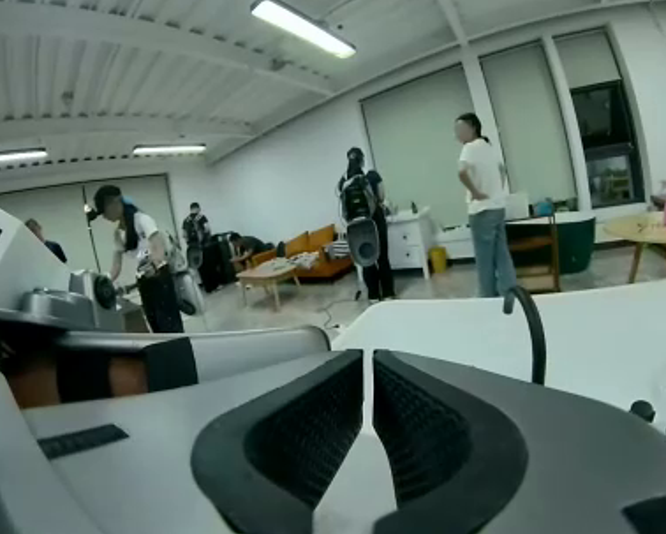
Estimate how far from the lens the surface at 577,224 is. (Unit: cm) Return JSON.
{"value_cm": 171.1}
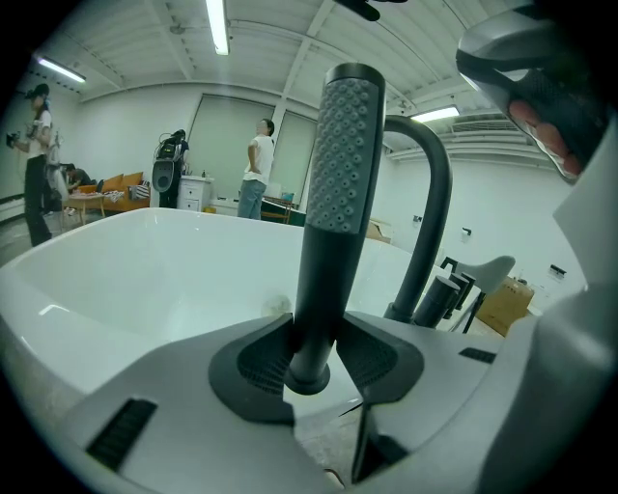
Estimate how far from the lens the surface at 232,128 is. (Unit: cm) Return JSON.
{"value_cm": 208.0}
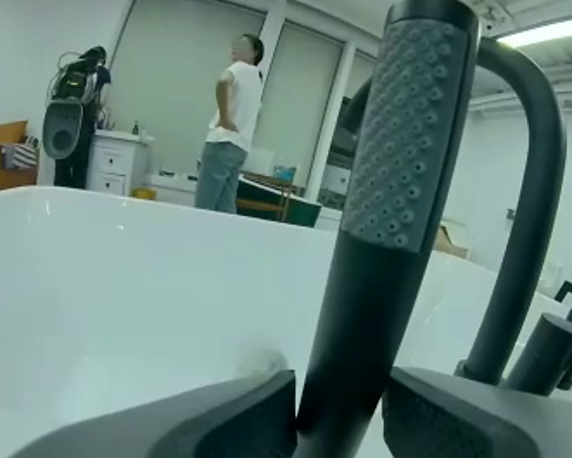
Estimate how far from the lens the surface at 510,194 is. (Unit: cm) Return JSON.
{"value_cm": 252.2}
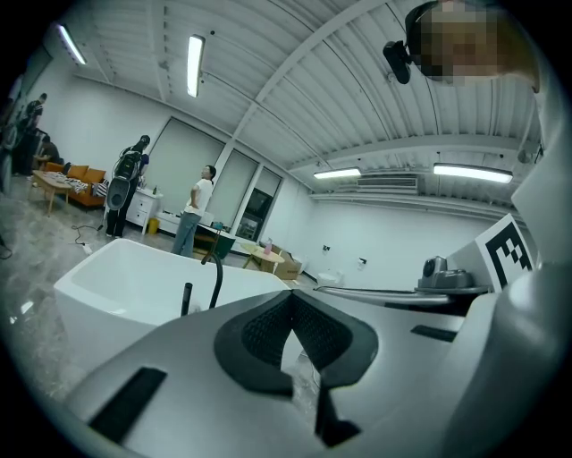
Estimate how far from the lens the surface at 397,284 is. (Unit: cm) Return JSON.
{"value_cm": 215.4}
